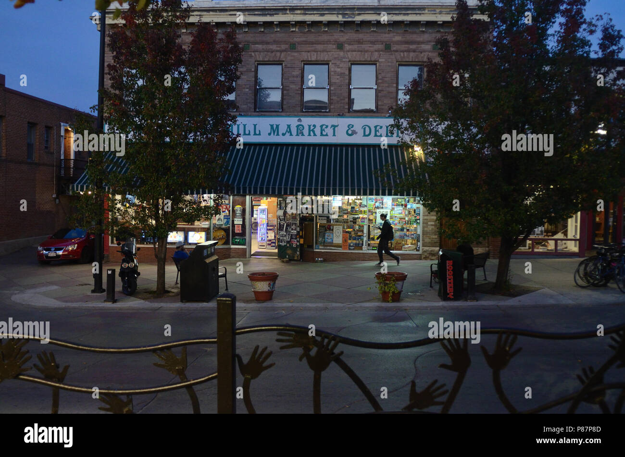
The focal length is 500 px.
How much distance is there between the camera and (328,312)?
11.4 meters

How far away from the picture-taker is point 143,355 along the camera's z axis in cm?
768

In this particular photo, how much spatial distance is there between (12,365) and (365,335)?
6.67 m

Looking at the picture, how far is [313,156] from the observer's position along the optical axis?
1823cm

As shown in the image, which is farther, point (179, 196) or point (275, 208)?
point (275, 208)

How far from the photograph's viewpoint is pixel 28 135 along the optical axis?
25375 mm

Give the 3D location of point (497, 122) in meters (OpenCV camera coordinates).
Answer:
(4.18, -2.39, 11.28)

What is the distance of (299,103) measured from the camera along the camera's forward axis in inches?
754

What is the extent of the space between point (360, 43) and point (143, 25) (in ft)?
29.9

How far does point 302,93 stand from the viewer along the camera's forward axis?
63.2 feet

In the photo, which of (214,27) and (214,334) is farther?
(214,27)

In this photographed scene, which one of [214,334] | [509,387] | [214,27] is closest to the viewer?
[509,387]

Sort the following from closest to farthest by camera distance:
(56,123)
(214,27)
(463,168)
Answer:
1. (463,168)
2. (214,27)
3. (56,123)

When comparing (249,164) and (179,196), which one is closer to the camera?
(179,196)

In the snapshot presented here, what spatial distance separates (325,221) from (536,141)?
365 inches

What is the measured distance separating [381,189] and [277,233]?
5.36 m

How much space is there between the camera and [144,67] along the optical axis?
12305 mm

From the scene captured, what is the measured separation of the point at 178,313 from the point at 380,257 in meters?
8.25

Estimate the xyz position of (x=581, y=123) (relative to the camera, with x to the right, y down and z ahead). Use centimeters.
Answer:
(621, -241, 1148)

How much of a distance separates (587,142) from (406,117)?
4450 mm

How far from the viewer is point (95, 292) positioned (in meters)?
13.5

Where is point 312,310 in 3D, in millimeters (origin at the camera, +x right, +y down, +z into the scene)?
(-6, 1887, 11516)

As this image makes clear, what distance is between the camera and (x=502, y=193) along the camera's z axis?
1190 cm
